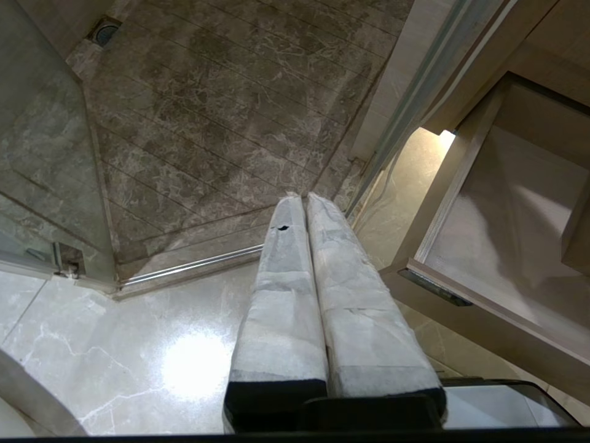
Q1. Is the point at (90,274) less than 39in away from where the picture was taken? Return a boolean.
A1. true

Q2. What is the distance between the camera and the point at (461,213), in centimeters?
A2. around 71.8cm

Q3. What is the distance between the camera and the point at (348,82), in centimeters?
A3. around 99.4cm

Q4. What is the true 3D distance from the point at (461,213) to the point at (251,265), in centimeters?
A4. around 43.3cm

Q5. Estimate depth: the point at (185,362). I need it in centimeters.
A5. around 82.6cm

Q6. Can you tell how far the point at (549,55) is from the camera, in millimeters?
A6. around 558mm

